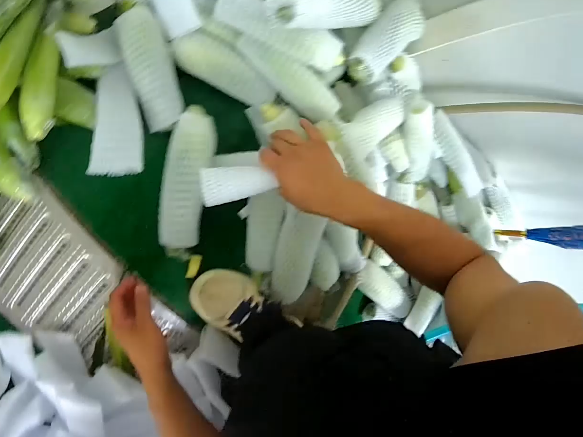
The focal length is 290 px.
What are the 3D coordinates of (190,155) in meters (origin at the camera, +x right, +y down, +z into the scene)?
(-0.151, -0.094, 0.413)

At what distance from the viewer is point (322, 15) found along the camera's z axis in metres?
0.342

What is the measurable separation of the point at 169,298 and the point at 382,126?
48.3 cm

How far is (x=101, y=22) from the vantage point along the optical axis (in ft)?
1.023

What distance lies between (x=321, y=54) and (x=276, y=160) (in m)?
0.194

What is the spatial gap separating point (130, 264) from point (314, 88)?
42.9cm

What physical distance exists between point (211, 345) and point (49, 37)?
543 millimetres

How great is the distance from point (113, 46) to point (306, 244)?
46.0cm

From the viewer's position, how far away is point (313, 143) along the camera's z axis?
390mm

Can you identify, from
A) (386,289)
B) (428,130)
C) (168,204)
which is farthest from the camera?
(386,289)

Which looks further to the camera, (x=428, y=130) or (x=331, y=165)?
(x=428, y=130)

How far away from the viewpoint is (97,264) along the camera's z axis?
392 mm

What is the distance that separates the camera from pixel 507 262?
619 millimetres

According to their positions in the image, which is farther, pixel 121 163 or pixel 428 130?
pixel 428 130

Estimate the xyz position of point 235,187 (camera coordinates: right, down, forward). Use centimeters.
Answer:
(-7.7, -4.3, 39.8)

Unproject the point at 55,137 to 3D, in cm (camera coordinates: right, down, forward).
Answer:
(-39.4, -13.4, 35.8)

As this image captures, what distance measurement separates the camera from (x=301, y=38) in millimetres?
388

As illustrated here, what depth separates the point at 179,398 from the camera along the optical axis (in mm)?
300

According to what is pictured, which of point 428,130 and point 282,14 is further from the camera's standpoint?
point 428,130

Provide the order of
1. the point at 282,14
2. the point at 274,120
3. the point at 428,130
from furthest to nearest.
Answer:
the point at 428,130
the point at 274,120
the point at 282,14

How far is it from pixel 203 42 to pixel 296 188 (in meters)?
0.288

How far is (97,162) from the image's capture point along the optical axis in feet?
1.043

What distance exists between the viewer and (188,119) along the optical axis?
0.407 metres
